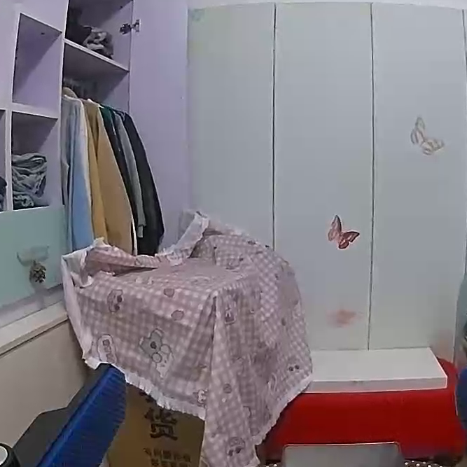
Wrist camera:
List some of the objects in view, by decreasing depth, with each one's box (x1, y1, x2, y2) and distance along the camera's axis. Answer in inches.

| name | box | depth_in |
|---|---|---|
| hanging clothes | [118, 112, 165, 255] | 63.6 |
| hanging clothes | [85, 100, 135, 253] | 53.5 |
| hanging clothes | [61, 95, 95, 251] | 48.3 |

